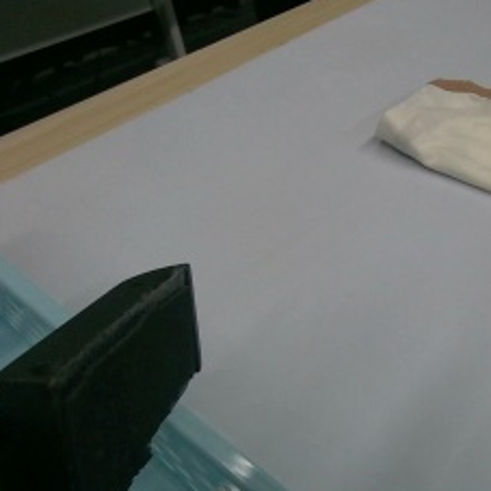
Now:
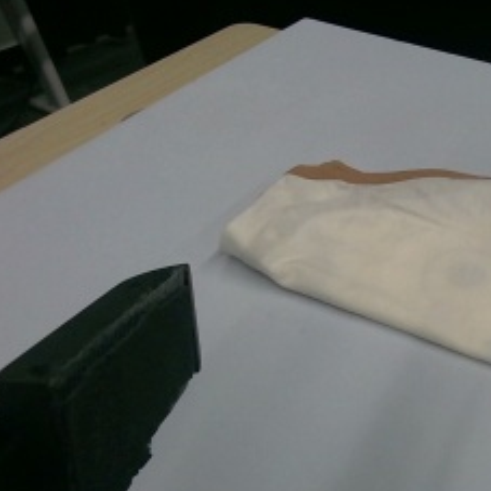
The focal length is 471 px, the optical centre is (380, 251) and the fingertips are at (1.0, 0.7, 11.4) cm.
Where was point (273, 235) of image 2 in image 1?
[421, 125]
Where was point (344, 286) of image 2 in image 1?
[480, 169]
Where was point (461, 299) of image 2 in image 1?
out of view
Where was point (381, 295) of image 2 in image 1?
out of view
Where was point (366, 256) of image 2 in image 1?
out of view
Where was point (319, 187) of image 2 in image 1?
[455, 97]
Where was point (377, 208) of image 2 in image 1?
out of view
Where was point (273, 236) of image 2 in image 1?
[421, 126]
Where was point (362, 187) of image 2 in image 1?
out of view
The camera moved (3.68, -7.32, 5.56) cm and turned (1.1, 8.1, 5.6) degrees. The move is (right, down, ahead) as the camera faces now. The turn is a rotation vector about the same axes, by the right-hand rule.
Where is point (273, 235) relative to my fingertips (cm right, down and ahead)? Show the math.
In image 1: (421, 125)
Lens distortion: small
Without the rotation = (421, 125) rotated by (-1.1, -8.1, -5.6) degrees = (342, 135)
Disparity in y = 135 - 235 = -100 px
Pixels from centre = 135 - 251 = -116 px
Depth = (focal length · move down - pixels from centre · move ahead) / disparity = (471 · (-7.32) - (-116) · 5.56) / (-100) = (-3447.72 - (-644.96)) / (-100) = -2802.76 / (-100) = 28.0 cm
Right of the camera = (x - centre x) · depth / focal length = (273 - 380) · 28.0 / 471 = -6.4 cm
Down from the camera = (y - centre y) · depth / focal length = (235 - 251) · 28.0 / 471 = -1.0 cm
From the fingertips = (right, down, depth) - fingertips = (-6.4, -1.0, 28.0) - (1.0, 0.7, 11.4) = (-7.4, -1.7, 16.6) cm
Between the fingers? no
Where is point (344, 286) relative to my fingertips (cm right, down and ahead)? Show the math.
In image 1: (480, 169)
Lens distortion: small
Without the rotation = (480, 169) rotated by (-1.1, -8.1, -5.6) degrees = (404, 174)
Disparity in y = 174 - 286 = -112 px
Pixels from centre = 174 - 251 = -77 px
Depth = (focal length · move down - pixels from centre · move ahead) / disparity = (471 · (-7.32) - (-77) · 5.56) / (-112) = (-3447.72 - (-428.12)) / (-112) = -3019.6 / (-112) = 27.0 cm
Right of the camera = (x - centre x) · depth / focal length = (344 - 380) · 27.0 / 471 = -2.1 cm
Down from the camera = (y - centre y) · depth / focal length = (286 - 251) · 27.0 / 471 = 2.0 cm
From the fingertips = (right, down, depth) - fingertips = (-2.1, 2.0, 27.0) - (1.0, 0.7, 11.4) = (-3.1, 1.3, 15.6) cm
Between the fingers? no
